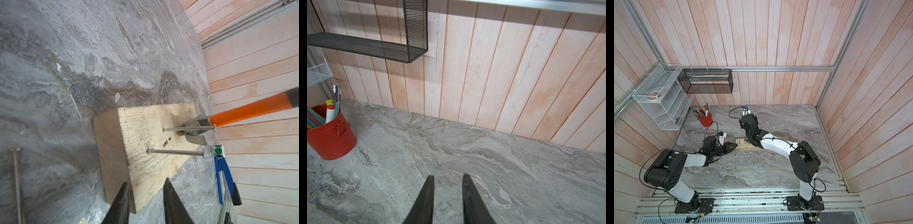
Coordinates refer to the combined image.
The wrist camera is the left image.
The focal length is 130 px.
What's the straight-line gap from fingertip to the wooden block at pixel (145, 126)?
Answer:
1.9 in
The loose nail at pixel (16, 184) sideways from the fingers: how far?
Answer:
3.1 in to the left
